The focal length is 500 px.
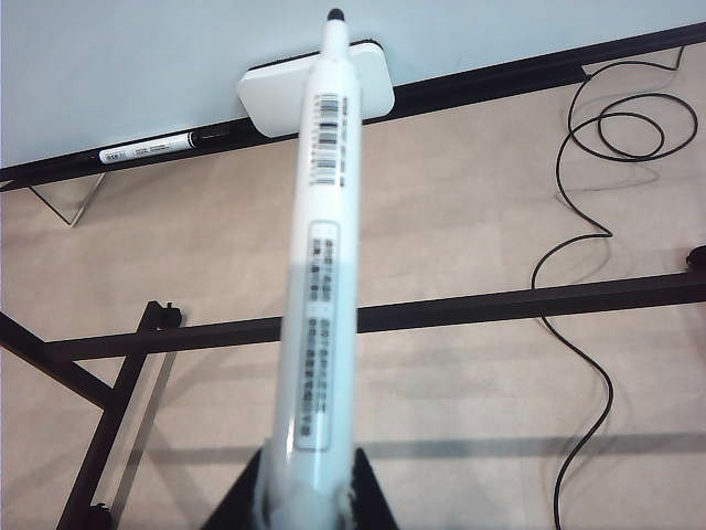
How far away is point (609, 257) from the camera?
3.449 feet

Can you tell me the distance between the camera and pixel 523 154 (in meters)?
1.31

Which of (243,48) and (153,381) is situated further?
(153,381)

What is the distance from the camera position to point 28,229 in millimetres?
1830

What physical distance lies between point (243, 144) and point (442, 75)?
193 millimetres

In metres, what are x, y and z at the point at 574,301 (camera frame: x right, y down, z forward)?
(0.283, 0.051, 0.664)

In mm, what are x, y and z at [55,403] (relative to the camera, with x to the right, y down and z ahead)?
(-758, 350, 1258)

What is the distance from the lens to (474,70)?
422 millimetres

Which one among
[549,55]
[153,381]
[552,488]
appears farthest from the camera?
[153,381]

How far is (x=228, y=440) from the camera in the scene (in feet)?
3.46

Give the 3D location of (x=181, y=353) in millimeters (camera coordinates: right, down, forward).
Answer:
(-438, 223, 1238)

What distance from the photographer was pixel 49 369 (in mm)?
937

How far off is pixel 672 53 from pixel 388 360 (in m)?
1.16

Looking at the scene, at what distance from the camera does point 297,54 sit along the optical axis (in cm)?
42.5

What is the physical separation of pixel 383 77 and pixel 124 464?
1048 millimetres

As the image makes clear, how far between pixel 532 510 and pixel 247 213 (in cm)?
107.4

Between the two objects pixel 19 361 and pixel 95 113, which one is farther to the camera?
pixel 19 361

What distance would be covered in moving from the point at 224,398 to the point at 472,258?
0.64 metres

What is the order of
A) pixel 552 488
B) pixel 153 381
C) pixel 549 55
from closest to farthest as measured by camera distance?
pixel 549 55, pixel 552 488, pixel 153 381

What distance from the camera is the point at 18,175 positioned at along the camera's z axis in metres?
0.56

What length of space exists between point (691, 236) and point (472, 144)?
587 millimetres

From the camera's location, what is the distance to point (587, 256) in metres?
1.07

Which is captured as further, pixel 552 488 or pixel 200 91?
pixel 552 488
